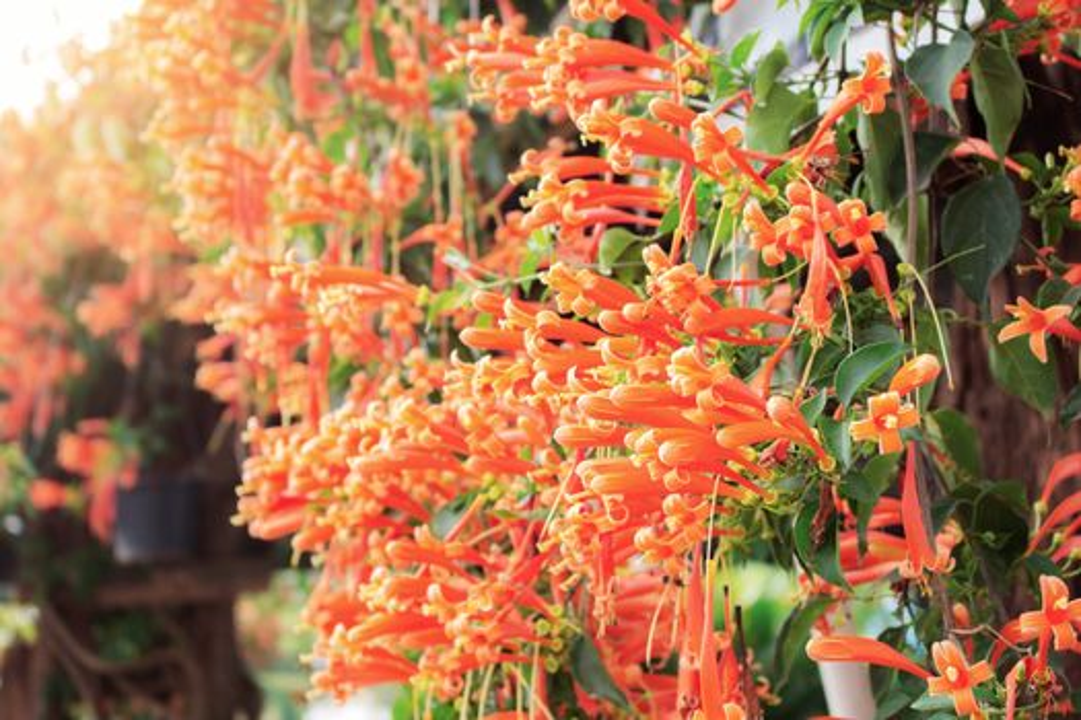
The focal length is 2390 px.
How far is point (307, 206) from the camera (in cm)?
179.5
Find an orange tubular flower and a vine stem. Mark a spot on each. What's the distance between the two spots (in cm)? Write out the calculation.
Orange tubular flower: at (861, 653), depth ≈ 121.1 cm
Vine stem: at (907, 147), depth ≈ 134.1 cm
Offset across the image ≈ 27.2 cm
Depth offset = 134.1 - 121.1 = 13.0 cm
Straight-line distance = sqrt(offset across the image^2 + depth offset^2) = sqrt(27.2^2 + 13.0^2) = 30.1 cm
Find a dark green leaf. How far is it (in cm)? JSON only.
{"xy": [981, 233], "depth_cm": 134.5}
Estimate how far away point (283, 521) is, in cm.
168.4
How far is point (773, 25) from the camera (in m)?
1.735
